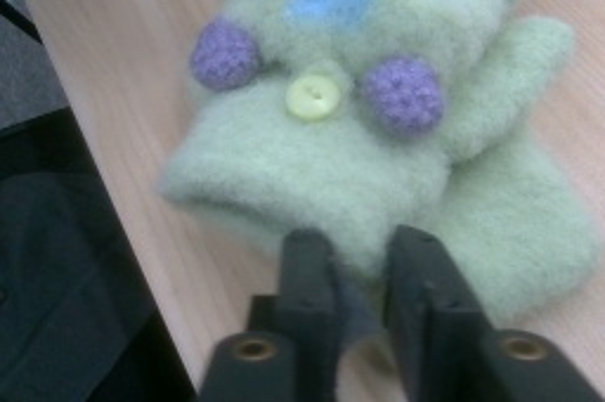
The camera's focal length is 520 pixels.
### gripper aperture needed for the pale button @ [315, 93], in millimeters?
Approx. 11 mm.

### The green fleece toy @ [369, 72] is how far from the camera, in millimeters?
Approx. 110 mm.

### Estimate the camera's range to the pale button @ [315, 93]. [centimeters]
Approx. 11.1 cm.

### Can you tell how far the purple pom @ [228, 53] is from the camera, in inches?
Approx. 4.6 in.

